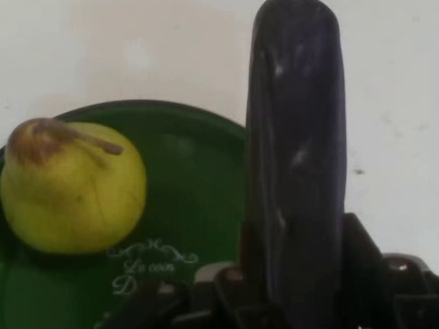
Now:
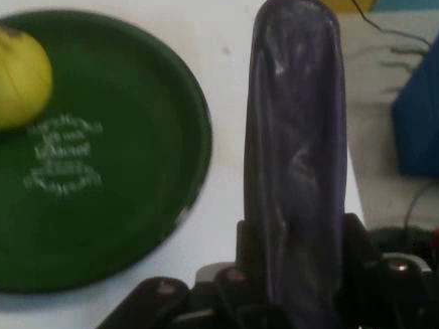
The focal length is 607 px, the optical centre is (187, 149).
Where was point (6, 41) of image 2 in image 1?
[99, 155]
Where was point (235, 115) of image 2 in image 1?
hidden
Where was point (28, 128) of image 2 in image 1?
[108, 253]
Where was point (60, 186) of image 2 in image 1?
out of view
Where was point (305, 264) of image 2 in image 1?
moved
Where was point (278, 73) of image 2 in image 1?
moved
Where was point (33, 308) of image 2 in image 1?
out of view
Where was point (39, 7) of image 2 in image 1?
[135, 90]
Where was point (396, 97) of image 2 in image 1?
out of view
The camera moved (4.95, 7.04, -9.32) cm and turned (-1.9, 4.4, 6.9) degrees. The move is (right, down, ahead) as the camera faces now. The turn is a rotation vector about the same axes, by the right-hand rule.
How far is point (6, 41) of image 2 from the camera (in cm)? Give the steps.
Same point in image 1: (99, 155)
Lens distortion: small
Without the rotation = (99, 155) rotated by (1.9, -4.4, -6.9) degrees = (51, 148)
Parallax in y = 148 − 41 = 107 px
Pixels from centre = 148 − 149 = -1 px
Depth = (focal length × move down − pixels from centre × move ahead) ÷ parallax = (607 × 7.04 − (-1) × (-9.32)) ÷ 107 = (4273.28 − 9.32) ÷ 107 = 4263.96 ÷ 107 = 39.9 cm
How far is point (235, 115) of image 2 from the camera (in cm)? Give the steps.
Same point in image 1: hidden, so can't triangulate
Depth ≈ 47.7 cm
